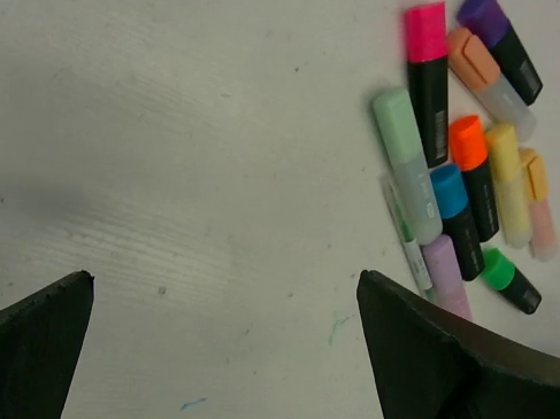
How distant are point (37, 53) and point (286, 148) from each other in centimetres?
13.6

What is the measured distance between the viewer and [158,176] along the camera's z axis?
0.225m

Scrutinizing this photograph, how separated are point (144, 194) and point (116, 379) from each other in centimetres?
10.4

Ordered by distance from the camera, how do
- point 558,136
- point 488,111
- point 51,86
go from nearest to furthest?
1. point 51,86
2. point 488,111
3. point 558,136

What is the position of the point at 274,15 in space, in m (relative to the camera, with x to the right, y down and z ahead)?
(-0.003, -0.103, 0.237)

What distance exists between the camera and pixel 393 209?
1.030 feet

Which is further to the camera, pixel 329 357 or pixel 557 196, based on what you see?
pixel 557 196

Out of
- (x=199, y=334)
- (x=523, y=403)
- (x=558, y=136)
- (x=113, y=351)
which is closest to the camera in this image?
(x=523, y=403)

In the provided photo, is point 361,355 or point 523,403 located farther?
point 361,355

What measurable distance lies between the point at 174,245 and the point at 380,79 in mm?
163

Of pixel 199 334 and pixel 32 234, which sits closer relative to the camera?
pixel 32 234

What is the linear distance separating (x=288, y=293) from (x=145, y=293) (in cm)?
9.2

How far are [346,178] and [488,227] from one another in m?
0.144

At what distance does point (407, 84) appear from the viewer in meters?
0.296

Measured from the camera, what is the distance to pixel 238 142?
0.800 feet

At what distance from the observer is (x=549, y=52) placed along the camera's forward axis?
0.366 m

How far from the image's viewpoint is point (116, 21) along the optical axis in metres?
0.198

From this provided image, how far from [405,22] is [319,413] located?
275mm

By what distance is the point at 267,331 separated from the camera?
285 mm

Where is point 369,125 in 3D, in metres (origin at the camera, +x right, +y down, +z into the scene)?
(0.057, -0.053, 0.288)

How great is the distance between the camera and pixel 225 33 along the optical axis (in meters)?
0.226

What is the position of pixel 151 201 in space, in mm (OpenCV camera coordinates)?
(-66, -4, 227)

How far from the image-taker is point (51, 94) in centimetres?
19.2
